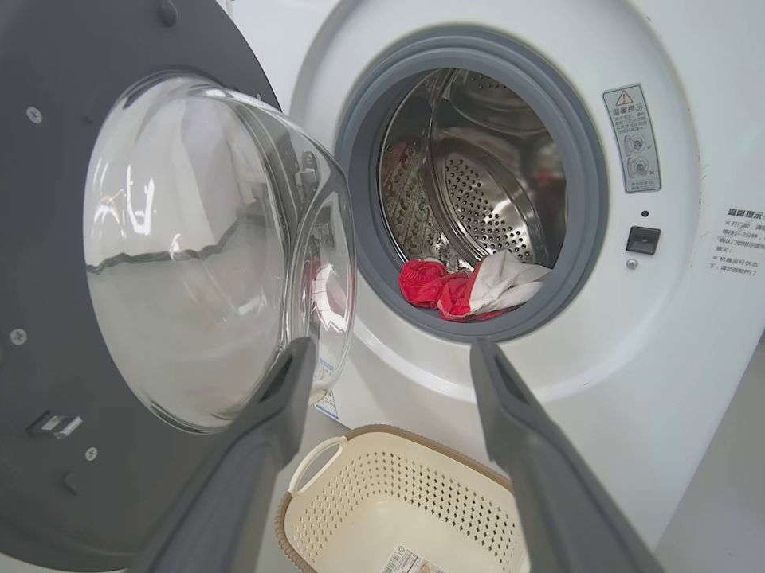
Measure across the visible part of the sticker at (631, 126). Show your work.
Physical span ≈ 8.1 cm
Edges: (622, 88), (646, 190)
Apparent span = √((646 − 622)² + (190 − 88)²) = 105 px
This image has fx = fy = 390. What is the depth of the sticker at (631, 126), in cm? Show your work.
Distance = focal length × physical span ÷ apparent span = 390 × 8.1 ÷ 105 = 30.1 cm
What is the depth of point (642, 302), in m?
0.336
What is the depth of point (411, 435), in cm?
55.9
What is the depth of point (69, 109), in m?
0.194
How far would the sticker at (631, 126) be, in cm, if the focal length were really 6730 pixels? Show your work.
Distance = focal length × physical span ÷ apparent span = 6730 × 8.1 ÷ 105 = 519.2 cm
